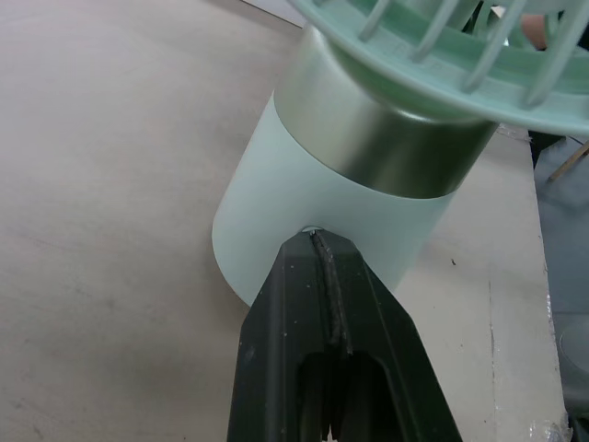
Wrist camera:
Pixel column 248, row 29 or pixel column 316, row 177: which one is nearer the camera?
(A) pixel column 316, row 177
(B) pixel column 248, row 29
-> (A)
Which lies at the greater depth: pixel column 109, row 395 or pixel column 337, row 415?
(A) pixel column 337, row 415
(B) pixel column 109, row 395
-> (B)
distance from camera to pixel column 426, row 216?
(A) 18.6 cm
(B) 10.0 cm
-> (B)
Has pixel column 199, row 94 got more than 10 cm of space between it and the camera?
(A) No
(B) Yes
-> (B)
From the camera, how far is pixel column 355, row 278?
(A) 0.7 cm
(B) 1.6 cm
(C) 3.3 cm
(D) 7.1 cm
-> (D)
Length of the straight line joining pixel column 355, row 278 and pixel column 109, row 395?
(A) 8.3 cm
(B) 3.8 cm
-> (A)
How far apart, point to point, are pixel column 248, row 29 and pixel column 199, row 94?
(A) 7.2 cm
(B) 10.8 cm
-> (B)
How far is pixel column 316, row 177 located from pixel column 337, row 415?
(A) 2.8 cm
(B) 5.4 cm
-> (B)
